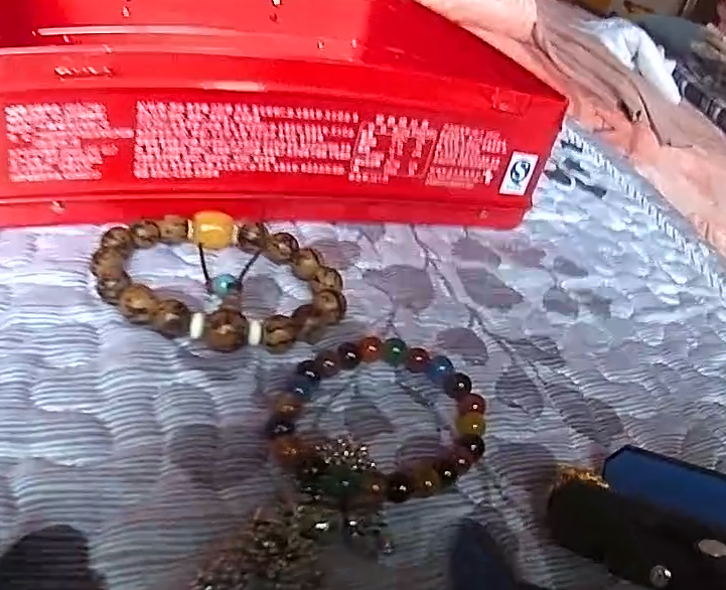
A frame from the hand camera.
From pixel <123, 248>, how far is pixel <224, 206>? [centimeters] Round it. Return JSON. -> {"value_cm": 5}
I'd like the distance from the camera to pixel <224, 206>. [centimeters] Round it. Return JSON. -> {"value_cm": 23}
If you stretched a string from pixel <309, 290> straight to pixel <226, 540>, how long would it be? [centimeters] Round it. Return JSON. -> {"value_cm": 10}
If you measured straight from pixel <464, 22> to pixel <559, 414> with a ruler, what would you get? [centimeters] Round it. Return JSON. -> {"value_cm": 96}
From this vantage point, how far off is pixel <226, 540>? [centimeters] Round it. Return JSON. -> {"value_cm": 13}
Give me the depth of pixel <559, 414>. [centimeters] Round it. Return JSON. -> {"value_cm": 20}
